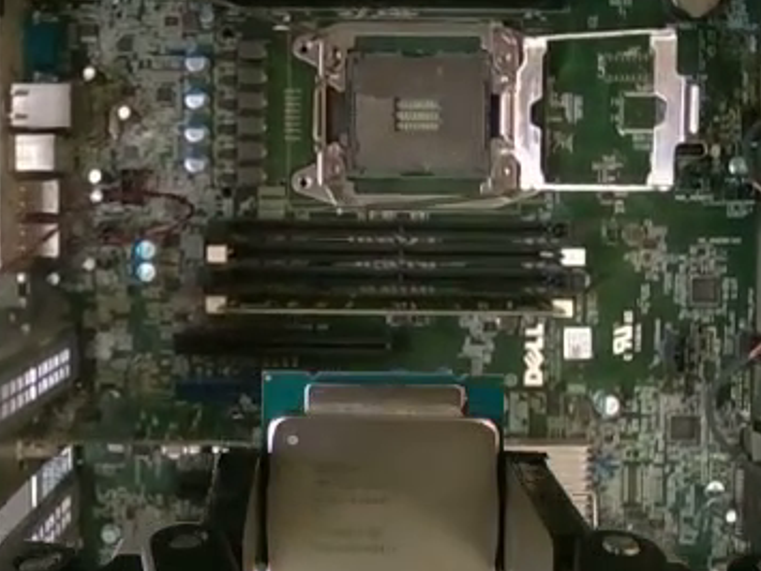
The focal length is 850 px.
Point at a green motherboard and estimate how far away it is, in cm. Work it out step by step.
Pixel: (303, 192)
Endpoints: (66, 223), (754, 235)
Span in pixels = √((754 − 66)² + (235 − 223)²) = 688 px
Actual span ≈ 29.0 cm
Distance from the camera = focal length × actual span / span in pixels = 850 × 29.0 / 688 = 35.8 cm
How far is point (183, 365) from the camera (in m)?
0.36
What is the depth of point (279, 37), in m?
0.35
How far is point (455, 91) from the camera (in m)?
0.35
